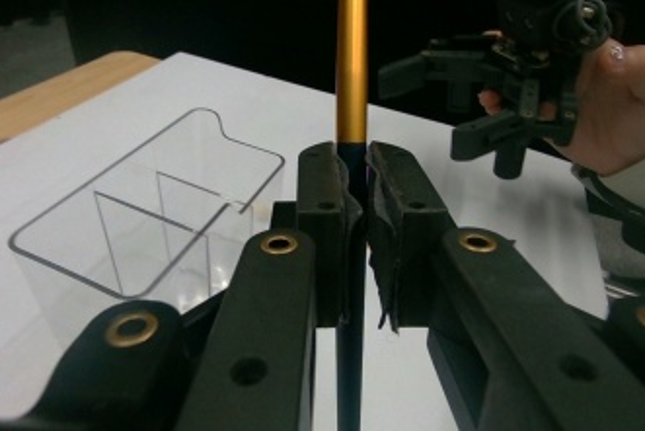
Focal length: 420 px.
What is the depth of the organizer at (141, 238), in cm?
20.5
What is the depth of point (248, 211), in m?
0.21
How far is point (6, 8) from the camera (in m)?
2.02
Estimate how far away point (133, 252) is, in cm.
20.2
